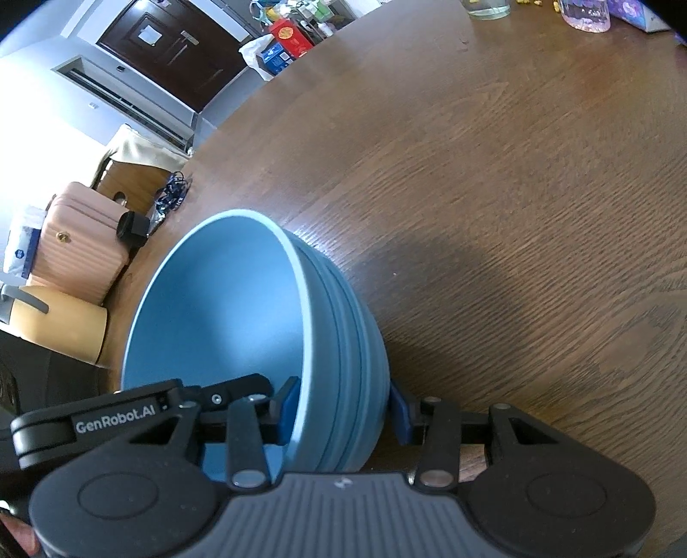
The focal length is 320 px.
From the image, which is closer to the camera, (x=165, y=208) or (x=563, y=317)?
(x=563, y=317)

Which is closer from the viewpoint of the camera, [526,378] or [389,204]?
[526,378]

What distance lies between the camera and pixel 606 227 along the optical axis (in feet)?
0.45

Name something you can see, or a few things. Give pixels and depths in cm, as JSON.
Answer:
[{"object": "pink suitcase", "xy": [77, 241], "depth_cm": 47.0}]

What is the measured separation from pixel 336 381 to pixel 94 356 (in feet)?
2.39

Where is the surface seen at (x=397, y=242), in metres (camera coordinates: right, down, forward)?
(0.036, -0.047, 0.217)

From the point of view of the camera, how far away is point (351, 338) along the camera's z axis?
105mm

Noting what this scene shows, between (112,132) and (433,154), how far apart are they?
3.24m

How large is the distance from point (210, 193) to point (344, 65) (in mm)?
277

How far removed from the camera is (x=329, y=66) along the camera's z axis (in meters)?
0.38

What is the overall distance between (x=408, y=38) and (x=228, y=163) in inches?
12.83

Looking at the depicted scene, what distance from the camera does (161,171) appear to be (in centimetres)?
67.5

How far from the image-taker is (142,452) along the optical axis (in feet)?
0.18

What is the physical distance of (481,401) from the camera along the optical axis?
0.15 meters

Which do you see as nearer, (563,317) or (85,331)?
(563,317)

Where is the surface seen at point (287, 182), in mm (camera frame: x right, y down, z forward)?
(-63, -136, 319)

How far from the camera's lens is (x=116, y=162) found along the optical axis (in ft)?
1.99

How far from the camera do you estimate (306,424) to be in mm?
83
